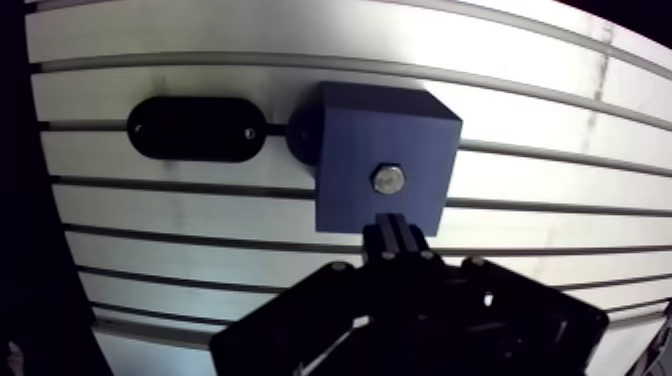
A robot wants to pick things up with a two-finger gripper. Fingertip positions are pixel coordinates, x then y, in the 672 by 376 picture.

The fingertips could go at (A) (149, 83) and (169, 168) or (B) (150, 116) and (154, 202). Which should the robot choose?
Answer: A

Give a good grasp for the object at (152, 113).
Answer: [[193, 82], [196, 169]]

